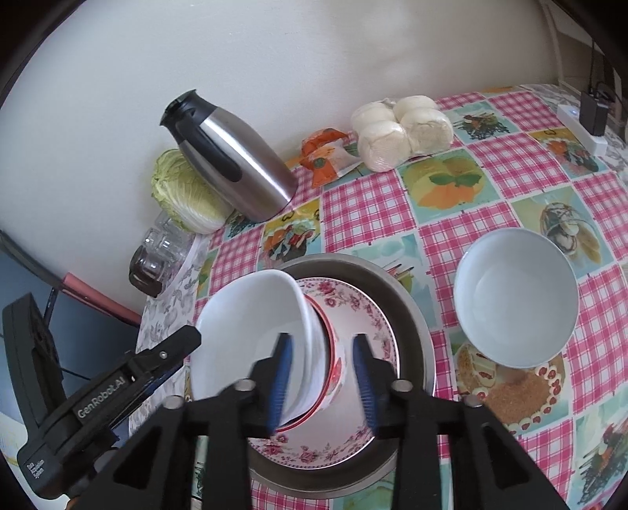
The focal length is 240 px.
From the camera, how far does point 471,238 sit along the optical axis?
0.225 meters

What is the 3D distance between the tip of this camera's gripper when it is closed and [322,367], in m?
0.019

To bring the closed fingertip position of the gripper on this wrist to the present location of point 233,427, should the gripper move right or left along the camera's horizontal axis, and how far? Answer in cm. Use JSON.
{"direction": "left", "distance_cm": 2.6}

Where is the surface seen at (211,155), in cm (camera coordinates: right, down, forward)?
(-14.2, -16.0, 27.0)

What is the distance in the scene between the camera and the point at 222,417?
0.201 ft

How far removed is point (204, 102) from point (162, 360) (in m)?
0.369

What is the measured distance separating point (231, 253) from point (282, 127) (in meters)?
0.301

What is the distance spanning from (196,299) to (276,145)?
38.7 cm

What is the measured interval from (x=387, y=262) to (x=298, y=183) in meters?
0.267

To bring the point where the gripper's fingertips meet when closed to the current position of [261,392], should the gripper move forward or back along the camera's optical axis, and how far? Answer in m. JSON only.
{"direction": "back", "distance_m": 0.051}

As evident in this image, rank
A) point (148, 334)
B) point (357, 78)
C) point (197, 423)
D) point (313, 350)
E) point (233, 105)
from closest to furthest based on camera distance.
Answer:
point (197, 423) < point (313, 350) < point (357, 78) < point (233, 105) < point (148, 334)

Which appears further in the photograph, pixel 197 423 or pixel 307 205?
pixel 307 205

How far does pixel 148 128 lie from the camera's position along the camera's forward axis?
1.297 feet

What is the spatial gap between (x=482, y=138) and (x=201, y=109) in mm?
435

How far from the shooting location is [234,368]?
18.2cm

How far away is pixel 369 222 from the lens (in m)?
0.305

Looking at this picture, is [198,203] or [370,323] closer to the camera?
[370,323]

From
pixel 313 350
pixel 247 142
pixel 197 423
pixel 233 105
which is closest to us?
pixel 197 423

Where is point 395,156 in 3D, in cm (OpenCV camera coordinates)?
(11.1, -17.2, 30.3)

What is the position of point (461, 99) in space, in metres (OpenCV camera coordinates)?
(0.285, -0.354, 0.319)

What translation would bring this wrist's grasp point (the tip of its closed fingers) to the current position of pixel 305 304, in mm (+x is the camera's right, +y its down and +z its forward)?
(-9, -20, 9)

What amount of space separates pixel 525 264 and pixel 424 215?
0.463ft

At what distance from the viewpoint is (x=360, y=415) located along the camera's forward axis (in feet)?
0.575

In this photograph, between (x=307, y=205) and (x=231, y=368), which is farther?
(x=307, y=205)

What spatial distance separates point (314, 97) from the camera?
0.401 metres

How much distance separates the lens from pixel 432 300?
0.223m

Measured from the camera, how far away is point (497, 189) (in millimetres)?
225
